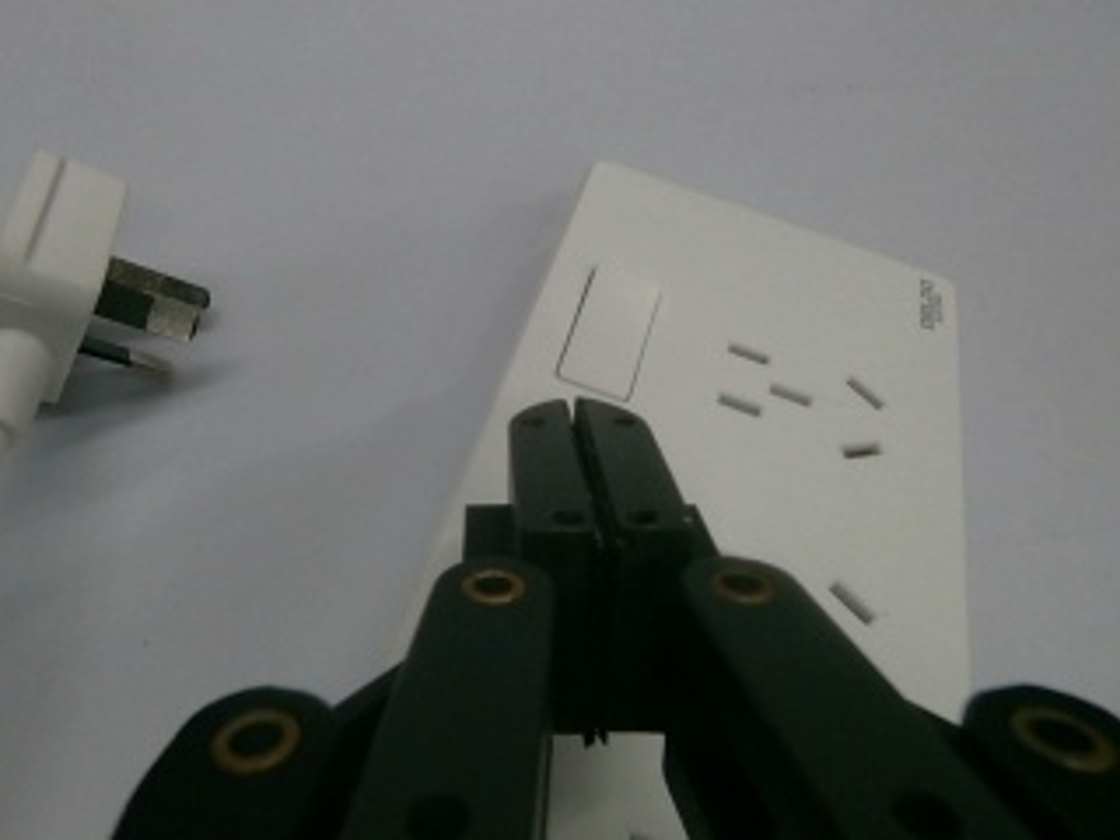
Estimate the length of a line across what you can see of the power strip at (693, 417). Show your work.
Actual size ≈ 8.3 cm
Opposite edges: (509, 370), (960, 487)
Apparent size = √((960 − 509)² + (487 − 370)²) = 466 px
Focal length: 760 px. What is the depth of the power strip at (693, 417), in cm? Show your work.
Distance = focal length × actual size / apparent size = 760 × 8.3 / 466 = 13.5 cm
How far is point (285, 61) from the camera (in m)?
0.210
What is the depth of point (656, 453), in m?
0.092
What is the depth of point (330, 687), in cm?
12.5
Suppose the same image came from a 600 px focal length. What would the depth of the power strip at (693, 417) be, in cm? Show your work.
Distance = focal length × actual size / apparent size = 600 × 8.3 / 466 = 10.7 cm
